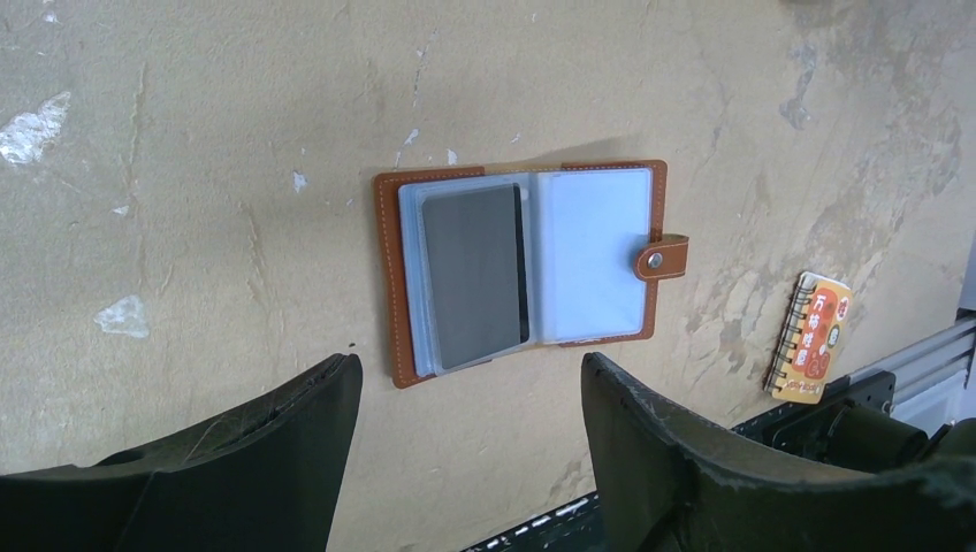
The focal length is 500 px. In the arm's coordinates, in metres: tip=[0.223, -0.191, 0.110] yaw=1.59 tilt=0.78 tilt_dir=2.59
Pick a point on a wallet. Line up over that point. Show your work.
Wallet: at (530, 253)
Spot straight below the gripper: (378, 295)
Error right in the picture: about 0.079 m
Error up in the picture: about 0.016 m
Picture right, in the arm's axes = (cos(yaw), sin(yaw)) = (cos(1.59), sin(1.59)) = (-0.019, 1.000)
Picture up, in the arm's axes = (-sin(yaw), cos(yaw)) = (-1.000, -0.019)
Move = error right * picture right + error up * picture up = 0.079 * (-0.019, 1.000) + 0.016 * (-1.000, -0.019) = (-0.018, 0.079) m
Goal = tip + move = (0.223, -0.191) + (-0.018, 0.079) = (0.205, -0.112) m
Length of the move = sqrt((-0.018)^2 + 0.079^2) = 0.081 m
Lined up before the move (within 0.02 m)? 0.081 >= 0.02, so no
